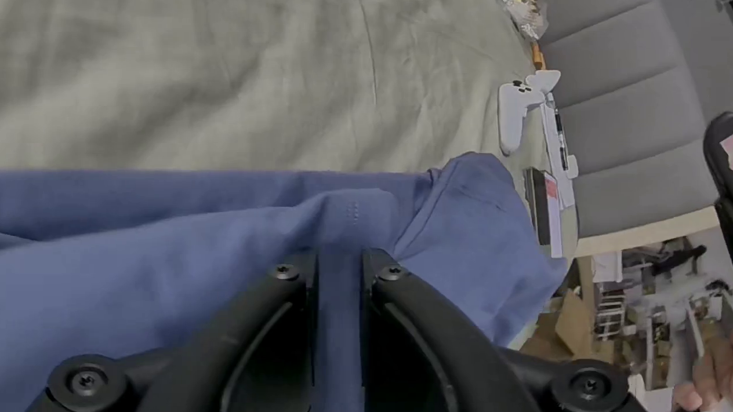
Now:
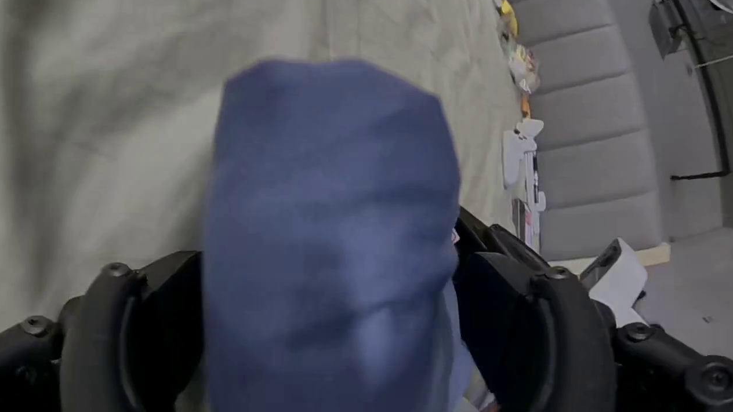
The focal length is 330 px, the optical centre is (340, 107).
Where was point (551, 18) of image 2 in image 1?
out of view
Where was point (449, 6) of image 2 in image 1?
out of view
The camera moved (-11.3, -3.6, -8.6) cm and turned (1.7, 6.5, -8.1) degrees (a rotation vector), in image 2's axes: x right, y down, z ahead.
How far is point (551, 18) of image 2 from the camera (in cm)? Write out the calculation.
Same point in image 1: out of view, so can't triangulate
Depth by eye ≈ 84.1 cm
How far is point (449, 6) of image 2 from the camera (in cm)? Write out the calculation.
Same point in image 1: out of view, so can't triangulate
Depth by eye ≈ 47.2 cm
